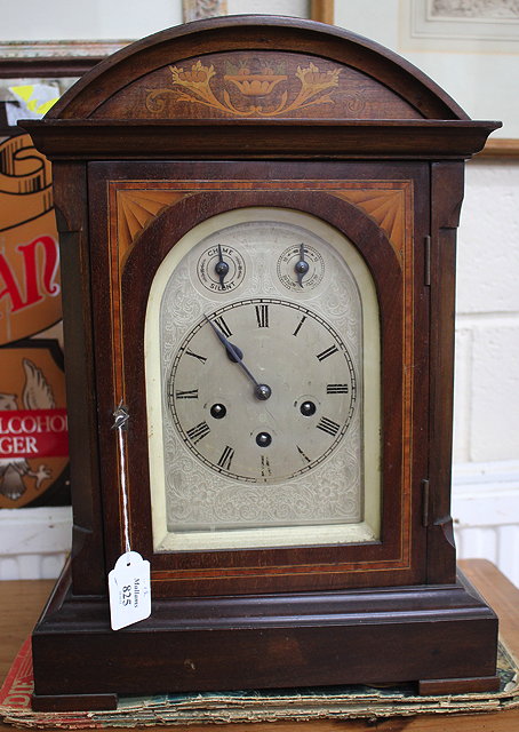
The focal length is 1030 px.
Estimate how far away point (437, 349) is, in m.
0.65
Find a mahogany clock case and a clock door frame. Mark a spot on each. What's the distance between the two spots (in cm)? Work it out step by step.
Mahogany clock case: at (117, 245), depth ≈ 62.6 cm
Clock door frame: at (396, 379), depth ≈ 64.7 cm
Gap across the image ≈ 19.1 cm
Depth gap = 64.7 - 62.6 = 2.1 cm
Distance = √(gap across the image² + depth gap²) = √(19.1² + 2.1²) = 19.2 cm
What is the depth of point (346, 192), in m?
0.63
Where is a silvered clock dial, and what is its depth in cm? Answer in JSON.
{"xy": [262, 387], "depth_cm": 64.9}
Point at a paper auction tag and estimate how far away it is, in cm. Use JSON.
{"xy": [129, 590], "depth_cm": 63.6}
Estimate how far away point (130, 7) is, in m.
0.81
